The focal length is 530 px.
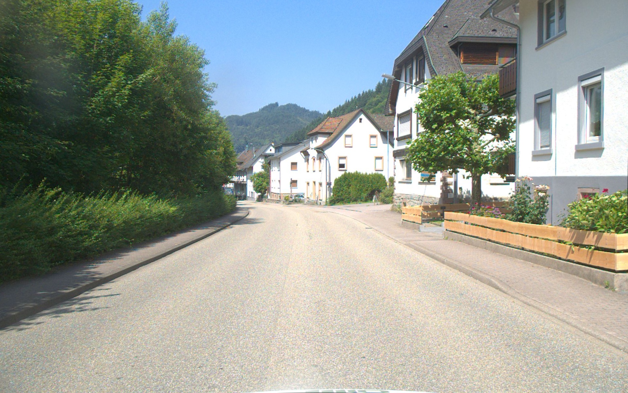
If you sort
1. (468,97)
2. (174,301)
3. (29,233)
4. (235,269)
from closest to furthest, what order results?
1. (174,301)
2. (29,233)
3. (235,269)
4. (468,97)

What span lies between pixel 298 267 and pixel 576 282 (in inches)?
207

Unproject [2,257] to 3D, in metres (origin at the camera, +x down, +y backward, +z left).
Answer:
(1.04, -8.95, 5.37)

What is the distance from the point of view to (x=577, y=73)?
13.7 metres

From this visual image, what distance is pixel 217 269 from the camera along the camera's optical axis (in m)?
11.2

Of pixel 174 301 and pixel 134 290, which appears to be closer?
pixel 174 301

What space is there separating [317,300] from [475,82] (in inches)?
697

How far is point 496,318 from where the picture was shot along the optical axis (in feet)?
22.3

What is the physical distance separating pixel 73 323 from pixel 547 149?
13564mm

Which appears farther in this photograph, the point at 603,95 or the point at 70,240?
the point at 603,95

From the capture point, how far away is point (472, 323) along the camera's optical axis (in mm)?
6510

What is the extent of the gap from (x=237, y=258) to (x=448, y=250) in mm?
5482

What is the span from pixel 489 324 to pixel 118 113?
53.1ft

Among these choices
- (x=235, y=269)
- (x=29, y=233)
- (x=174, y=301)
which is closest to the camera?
(x=174, y=301)

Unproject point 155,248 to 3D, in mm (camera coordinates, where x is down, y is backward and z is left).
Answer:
(1518, -15417, 4770)

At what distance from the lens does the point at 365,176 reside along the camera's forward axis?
210ft

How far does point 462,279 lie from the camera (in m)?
9.97

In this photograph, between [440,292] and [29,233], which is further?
[29,233]

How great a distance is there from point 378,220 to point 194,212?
1063cm

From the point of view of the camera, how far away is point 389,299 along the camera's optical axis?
311 inches

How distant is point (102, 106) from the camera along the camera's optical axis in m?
18.8

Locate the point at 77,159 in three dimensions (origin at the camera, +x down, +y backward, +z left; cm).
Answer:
(-113, -1851, 849)

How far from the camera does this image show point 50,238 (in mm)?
10451
